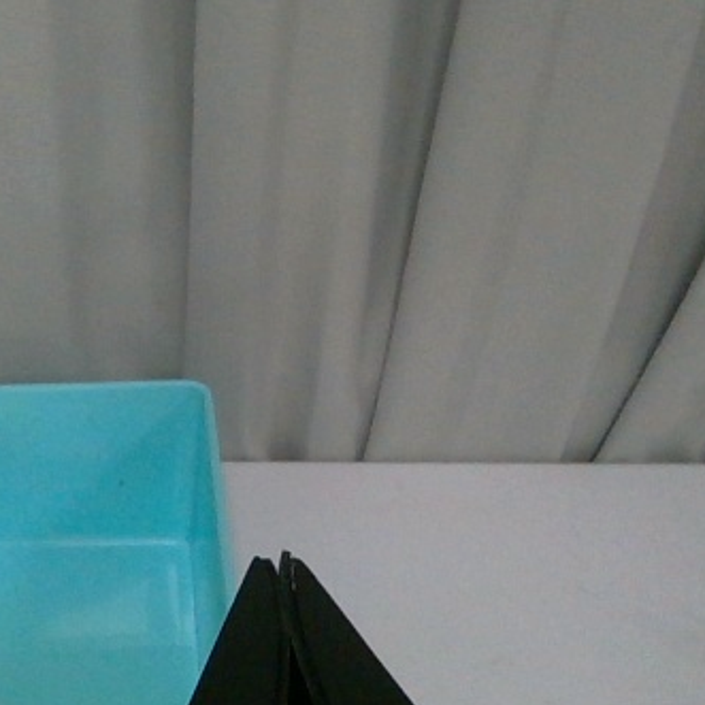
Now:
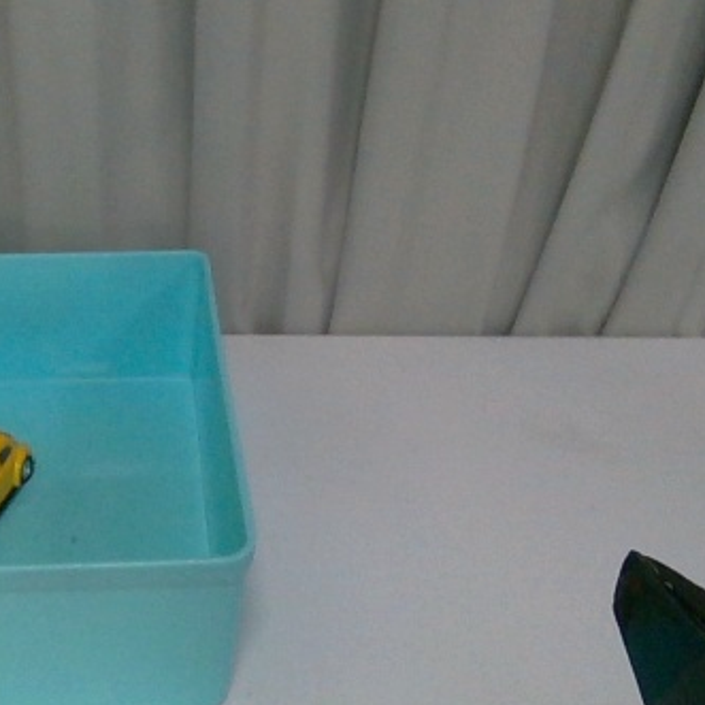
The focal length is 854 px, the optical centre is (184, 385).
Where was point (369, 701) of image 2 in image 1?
out of view
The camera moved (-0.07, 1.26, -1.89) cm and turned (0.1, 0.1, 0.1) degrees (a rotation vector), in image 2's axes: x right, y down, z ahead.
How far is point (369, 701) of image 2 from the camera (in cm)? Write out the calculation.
Match in image 1: out of view, so can't triangulate
Depth by eye: about 39.7 cm
